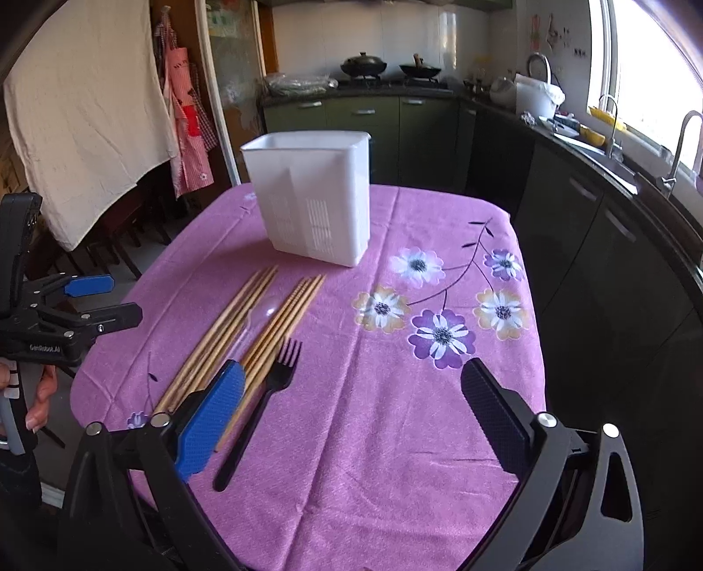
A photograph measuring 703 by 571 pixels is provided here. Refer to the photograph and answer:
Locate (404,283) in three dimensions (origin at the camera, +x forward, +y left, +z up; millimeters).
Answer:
(322, -66, 8)

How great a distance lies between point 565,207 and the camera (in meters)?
0.638

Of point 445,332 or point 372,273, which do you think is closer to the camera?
point 445,332

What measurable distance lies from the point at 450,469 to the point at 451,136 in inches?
74.58

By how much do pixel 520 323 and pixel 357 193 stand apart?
0.236 meters

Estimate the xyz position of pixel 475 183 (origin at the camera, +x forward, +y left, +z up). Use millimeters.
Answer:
(1377, -740, 624)

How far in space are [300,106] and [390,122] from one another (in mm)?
593

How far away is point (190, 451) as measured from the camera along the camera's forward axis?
0.060 m

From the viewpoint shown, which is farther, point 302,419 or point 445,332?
point 445,332

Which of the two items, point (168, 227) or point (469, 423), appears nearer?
point (469, 423)

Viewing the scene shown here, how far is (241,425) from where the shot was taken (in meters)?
0.215

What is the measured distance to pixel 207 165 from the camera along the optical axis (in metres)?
1.111

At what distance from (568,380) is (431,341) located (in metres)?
0.780

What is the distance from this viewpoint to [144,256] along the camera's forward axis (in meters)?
1.663

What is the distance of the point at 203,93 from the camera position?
87.7 centimetres

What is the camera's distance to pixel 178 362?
0.262 m

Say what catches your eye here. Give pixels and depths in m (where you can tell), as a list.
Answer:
- white two-compartment utensil holder (314, 198): 0.281 m
- black plastic fork (279, 376): 0.246 m
- purple flowered tablecloth (396, 439): 0.202 m
- sink (615, 163)

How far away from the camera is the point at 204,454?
0.224 ft
